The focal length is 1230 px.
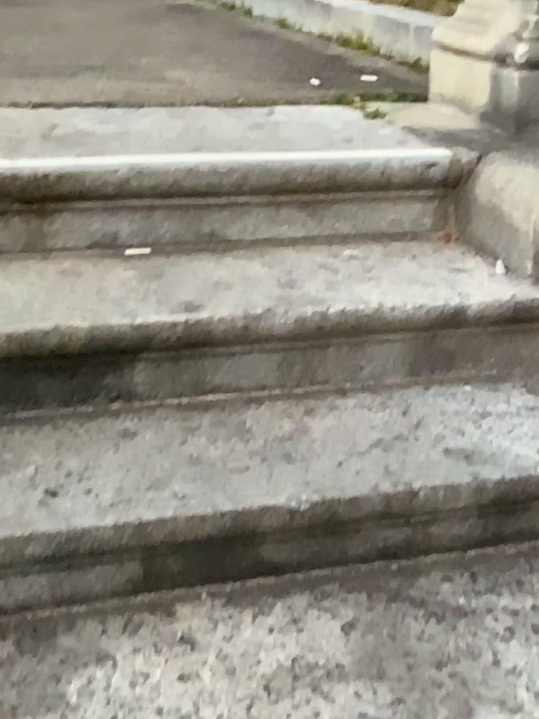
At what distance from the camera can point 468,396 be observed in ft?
6.14

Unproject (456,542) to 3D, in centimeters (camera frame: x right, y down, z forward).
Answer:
(26, 25, 166)

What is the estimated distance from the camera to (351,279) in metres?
1.96

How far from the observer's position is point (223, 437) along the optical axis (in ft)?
5.66

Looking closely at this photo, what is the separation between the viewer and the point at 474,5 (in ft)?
8.21

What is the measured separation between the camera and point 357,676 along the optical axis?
1.43 meters

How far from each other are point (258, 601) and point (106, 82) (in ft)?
6.00

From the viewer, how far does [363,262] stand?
2028 millimetres

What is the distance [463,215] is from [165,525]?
92 cm

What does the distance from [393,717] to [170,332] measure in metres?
0.68

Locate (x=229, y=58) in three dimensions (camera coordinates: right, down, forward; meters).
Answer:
(-0.11, -0.83, 3.48)

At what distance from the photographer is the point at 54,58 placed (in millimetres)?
3443

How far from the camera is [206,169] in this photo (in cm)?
205

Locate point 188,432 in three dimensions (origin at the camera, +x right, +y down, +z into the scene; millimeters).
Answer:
(-113, 102, 1744)

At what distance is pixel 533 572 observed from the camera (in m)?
1.65
